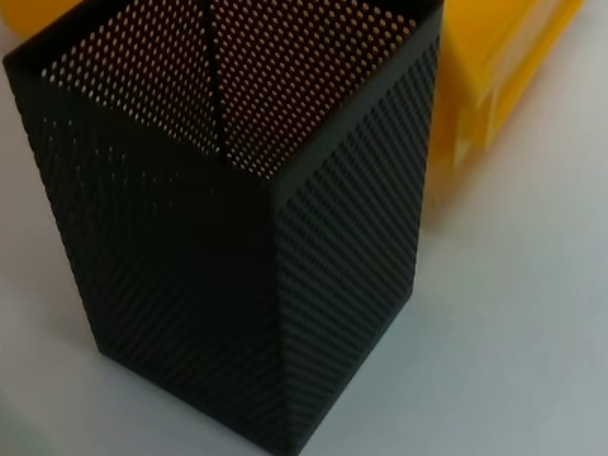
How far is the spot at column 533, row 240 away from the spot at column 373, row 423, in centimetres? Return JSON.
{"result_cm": 8.8}
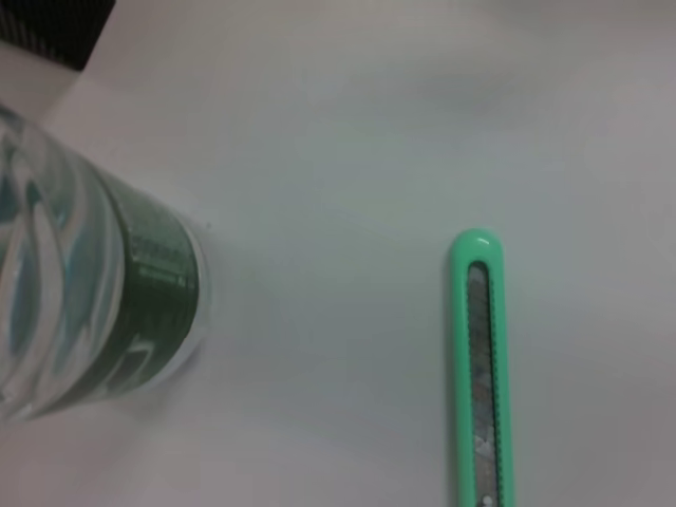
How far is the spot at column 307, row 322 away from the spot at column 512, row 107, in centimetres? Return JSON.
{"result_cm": 9.3}
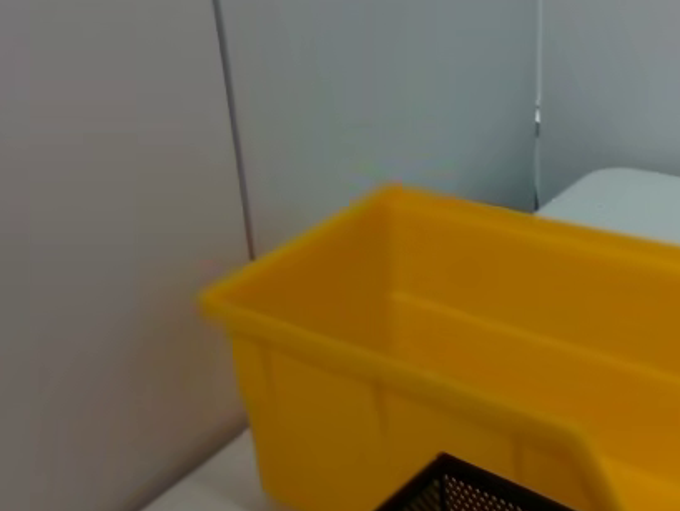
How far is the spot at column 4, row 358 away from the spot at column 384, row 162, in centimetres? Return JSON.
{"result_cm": 30.6}
